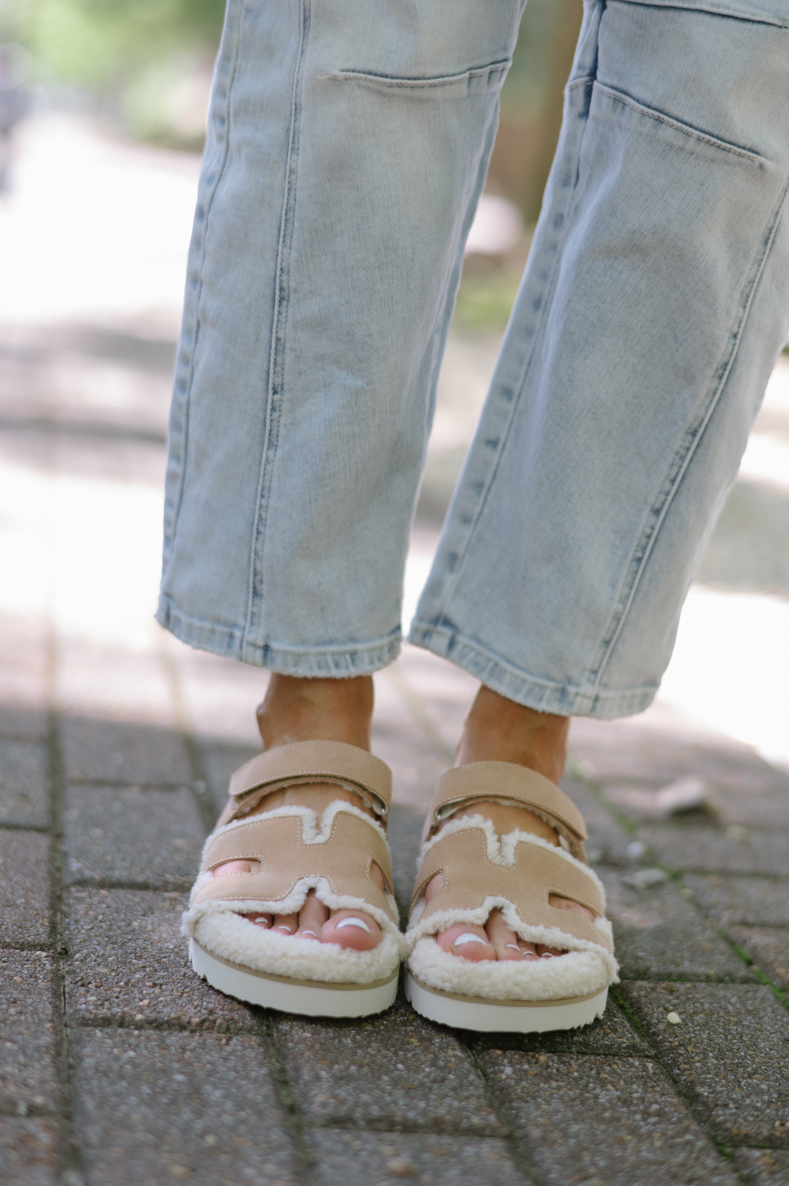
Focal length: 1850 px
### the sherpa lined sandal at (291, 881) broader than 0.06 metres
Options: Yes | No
Yes

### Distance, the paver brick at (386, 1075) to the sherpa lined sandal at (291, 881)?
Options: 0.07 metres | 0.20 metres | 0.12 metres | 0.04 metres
0.12 metres

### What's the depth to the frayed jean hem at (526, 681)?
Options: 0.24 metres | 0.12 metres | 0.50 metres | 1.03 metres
1.03 metres

